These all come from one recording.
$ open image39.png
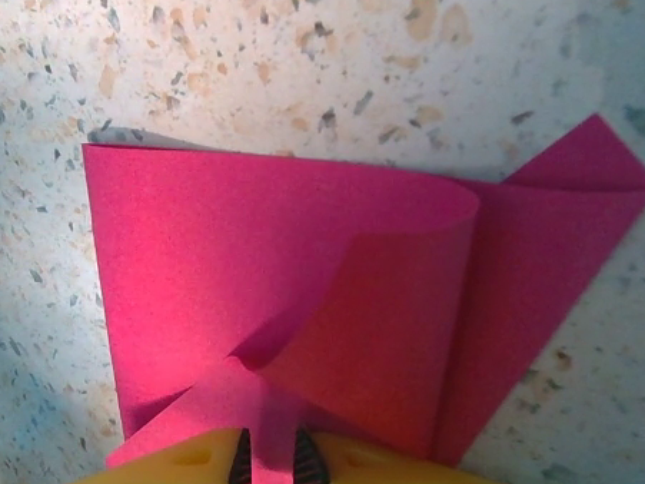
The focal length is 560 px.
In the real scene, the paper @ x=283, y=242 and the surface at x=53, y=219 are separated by 5.7 cm, point to point.
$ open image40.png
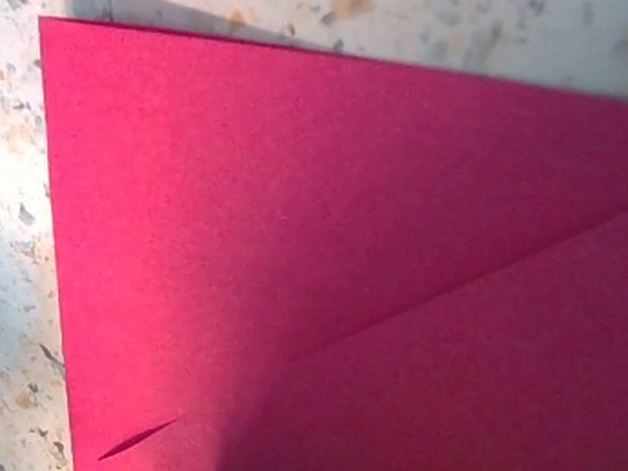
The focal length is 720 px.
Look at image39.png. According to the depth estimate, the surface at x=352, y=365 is 8.0 cm from the camera.
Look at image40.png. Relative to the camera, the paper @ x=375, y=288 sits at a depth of 6.9 cm.
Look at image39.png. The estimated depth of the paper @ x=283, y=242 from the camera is 8.0 cm.
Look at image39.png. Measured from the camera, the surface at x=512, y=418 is 7.3 cm away.
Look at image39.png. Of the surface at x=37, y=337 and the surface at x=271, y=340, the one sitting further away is the surface at x=37, y=337.
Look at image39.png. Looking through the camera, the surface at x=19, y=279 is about 12.3 cm away.
